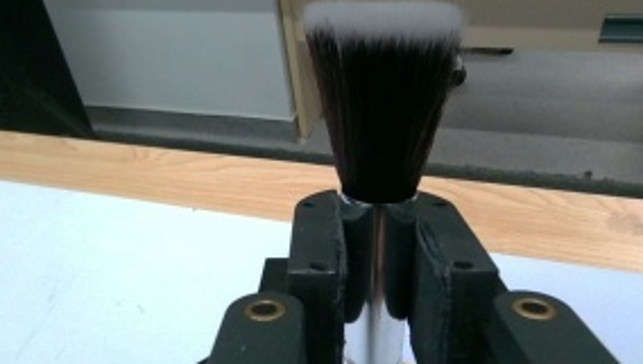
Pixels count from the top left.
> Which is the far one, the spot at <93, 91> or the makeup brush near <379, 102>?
The spot at <93, 91>
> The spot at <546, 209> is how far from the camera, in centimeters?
Approximately 34.8 cm
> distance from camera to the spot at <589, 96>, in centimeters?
Approximately 167.4 cm
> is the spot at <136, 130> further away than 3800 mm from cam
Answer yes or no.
No
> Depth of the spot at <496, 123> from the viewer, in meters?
Approximately 1.590 m
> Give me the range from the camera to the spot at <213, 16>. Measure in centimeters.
Approximately 143.6 cm
